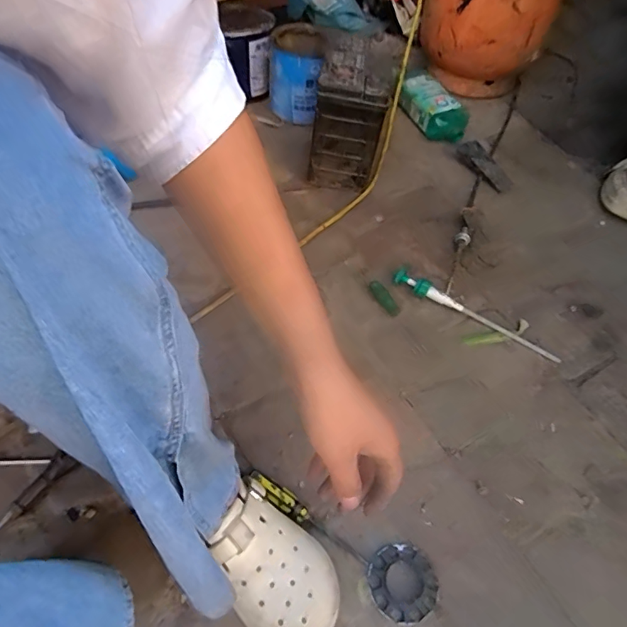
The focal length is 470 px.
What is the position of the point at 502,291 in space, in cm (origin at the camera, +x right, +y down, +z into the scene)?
(32.9, -3.8, 81.0)

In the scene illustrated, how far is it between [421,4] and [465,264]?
2.475 feet

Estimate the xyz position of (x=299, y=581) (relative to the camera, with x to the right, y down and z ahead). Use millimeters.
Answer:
(-15, 276, 480)

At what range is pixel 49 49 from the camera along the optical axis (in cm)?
23.6

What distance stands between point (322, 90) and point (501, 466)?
2.186 feet

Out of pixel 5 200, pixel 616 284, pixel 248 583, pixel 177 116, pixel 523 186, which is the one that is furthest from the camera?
pixel 523 186

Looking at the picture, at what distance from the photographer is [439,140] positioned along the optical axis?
3.545 ft

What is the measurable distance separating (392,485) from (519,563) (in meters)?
0.293

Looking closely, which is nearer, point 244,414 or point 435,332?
point 244,414

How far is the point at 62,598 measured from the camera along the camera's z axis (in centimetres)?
33.4

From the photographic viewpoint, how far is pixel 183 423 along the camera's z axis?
34.0 centimetres

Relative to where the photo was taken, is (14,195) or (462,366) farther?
(462,366)

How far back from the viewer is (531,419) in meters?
0.663

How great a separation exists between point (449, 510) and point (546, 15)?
3.433 feet

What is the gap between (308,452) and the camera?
1.995 ft

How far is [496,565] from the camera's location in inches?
21.27

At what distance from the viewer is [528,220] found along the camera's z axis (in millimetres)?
941

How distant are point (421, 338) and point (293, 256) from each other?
1.560ft

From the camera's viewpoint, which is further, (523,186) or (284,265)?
(523,186)

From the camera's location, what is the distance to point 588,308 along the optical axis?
0.789 metres

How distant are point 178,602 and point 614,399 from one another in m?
0.641

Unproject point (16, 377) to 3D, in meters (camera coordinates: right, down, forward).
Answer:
(-0.147, 0.032, 0.230)

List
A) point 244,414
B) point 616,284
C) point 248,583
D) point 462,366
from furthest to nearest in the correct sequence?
1. point 616,284
2. point 462,366
3. point 244,414
4. point 248,583
